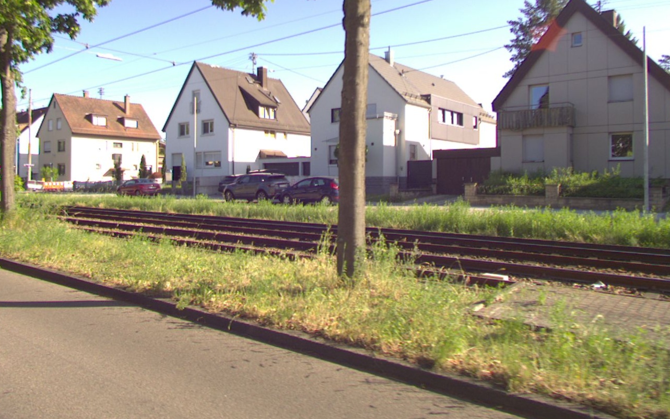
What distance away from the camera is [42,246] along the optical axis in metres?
9.09

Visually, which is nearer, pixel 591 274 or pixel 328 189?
pixel 591 274

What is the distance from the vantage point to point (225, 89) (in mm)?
46783

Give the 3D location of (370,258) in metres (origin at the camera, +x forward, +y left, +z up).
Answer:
(10.02, -0.65, -0.88)

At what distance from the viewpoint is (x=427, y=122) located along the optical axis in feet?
119

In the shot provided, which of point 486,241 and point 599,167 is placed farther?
point 599,167

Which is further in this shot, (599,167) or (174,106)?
(174,106)

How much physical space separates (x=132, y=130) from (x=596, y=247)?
215ft

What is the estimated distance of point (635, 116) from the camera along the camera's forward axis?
2628 cm

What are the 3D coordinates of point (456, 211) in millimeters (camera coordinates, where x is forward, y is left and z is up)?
(24450, -5490, -36)

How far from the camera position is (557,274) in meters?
9.07

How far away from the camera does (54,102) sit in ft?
205

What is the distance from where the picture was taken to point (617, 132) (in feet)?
87.9

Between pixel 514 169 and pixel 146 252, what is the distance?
23348 millimetres

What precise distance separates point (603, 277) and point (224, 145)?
38345 millimetres

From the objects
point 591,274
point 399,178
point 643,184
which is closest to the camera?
point 591,274

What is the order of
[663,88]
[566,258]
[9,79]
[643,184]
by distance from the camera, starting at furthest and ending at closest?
[663,88] > [643,184] > [9,79] > [566,258]

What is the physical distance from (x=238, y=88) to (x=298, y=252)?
40.2 m

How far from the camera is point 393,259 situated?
9.74 metres

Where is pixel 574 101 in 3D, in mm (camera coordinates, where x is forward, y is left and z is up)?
(27808, -12288, 5490)

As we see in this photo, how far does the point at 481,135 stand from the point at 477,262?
35.9m

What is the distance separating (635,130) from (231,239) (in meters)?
21.7

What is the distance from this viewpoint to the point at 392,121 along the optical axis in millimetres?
34154
